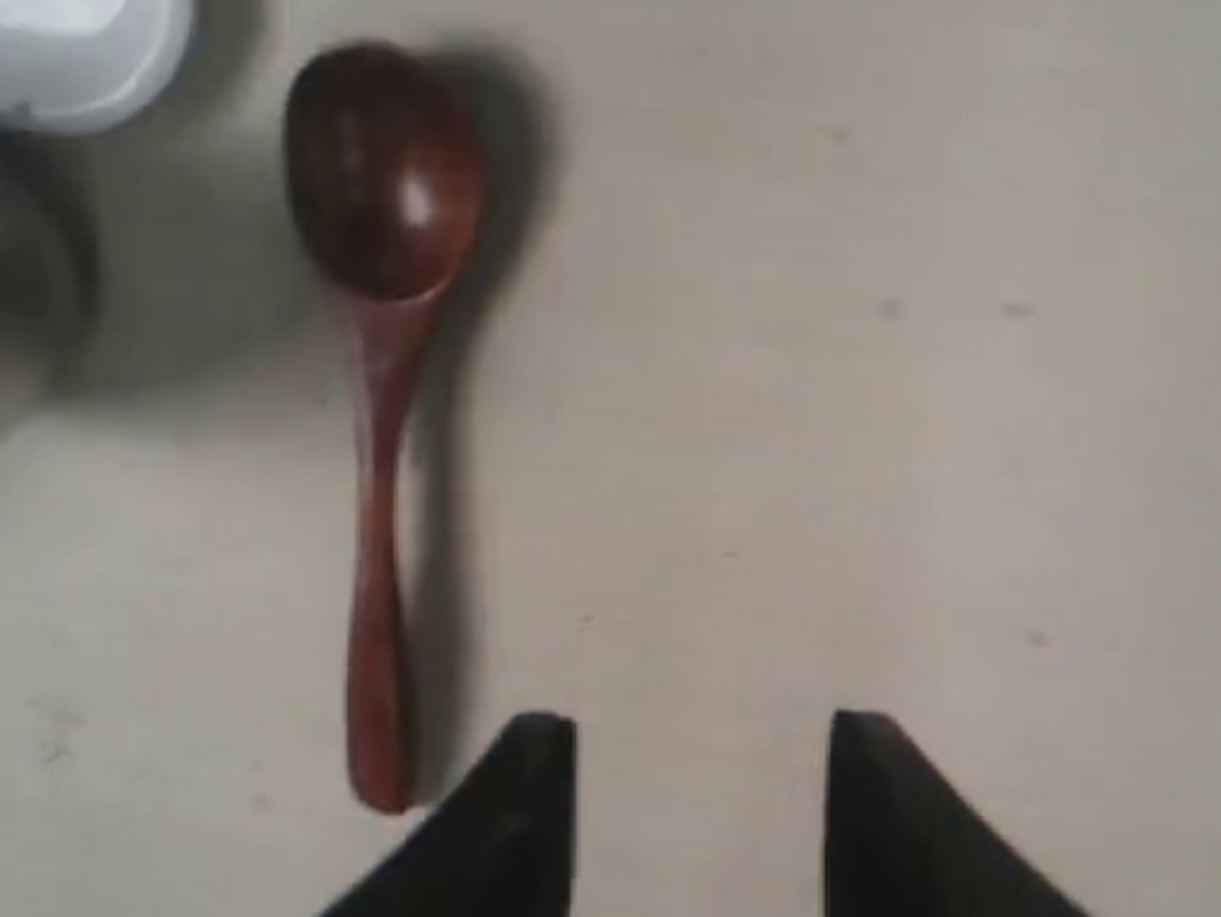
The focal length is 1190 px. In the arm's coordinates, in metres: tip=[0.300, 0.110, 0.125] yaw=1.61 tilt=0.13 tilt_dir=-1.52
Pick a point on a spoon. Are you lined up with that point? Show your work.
Spoon: pixel (384, 167)
Spot straight below the gripper: (789, 406)
Error right in the picture ≈ -0.078 m
Error up in the picture ≈ 0.046 m
Picture right, in the arm's axes = (cos(yaw), sin(yaw)) = (cos(1.61), sin(1.61)) = (-0.039, 0.999)
Picture up, in the arm's axes = (-sin(yaw), cos(yaw)) = (-0.999, -0.039)
Move = error right * picture right + error up * picture up = -0.078 * (-0.039, 0.999) + 0.046 * (-0.999, -0.039) = (-0.043, -0.080) m
New position = tip + move = (0.300, 0.110) + (-0.043, -0.080) = (0.257, 0.030) m
Distance to move = sqrt((-0.043)^2 + (-0.080)^2) = 0.091 m
Lined up (within 0.02 m)? 0.091 >= 0.02, so no
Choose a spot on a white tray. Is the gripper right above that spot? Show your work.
White tray: pixel (63, 42)
Spot straight below the gripper: (789, 406)
Error right in the picture ≈ -0.150 m
Error up in the picture ≈ 0.067 m
Picture right, in the arm's axes = (cos(yaw), sin(yaw)) = (cos(1.61), sin(1.61)) = (-0.039, 0.999)
Picture up, in the arm's axes = (-sin(yaw), cos(yaw)) = (-0.999, -0.039)
Move = error right * picture right + error up * picture up = -0.150 * (-0.039, 0.999) + 0.067 * (-0.999, -0.039) = (-0.061, -0.152) m
New position = tip + move = (0.300, 0.110) + (-0.061, -0.152) = (0.239, -0.042) m
Distance to move = sqrt((-0.061)^2 + (-0.152)^2) = 0.164 m
Lined up (within 0.02 m)? 0.164 >= 0.02, so no
